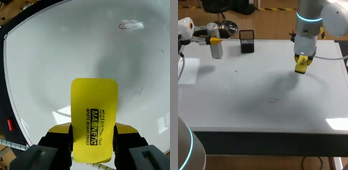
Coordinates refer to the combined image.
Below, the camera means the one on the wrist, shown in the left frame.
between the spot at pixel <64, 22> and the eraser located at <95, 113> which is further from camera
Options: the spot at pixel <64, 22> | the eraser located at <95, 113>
the spot at pixel <64, 22>
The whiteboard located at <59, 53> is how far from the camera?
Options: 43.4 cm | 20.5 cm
20.5 cm
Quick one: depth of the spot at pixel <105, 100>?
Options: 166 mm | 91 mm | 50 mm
91 mm
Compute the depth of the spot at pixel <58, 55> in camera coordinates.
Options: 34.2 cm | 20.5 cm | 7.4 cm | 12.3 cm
20.5 cm
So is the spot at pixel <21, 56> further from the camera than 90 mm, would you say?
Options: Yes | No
Yes
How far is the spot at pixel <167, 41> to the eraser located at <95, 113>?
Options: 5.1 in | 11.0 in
11.0 in
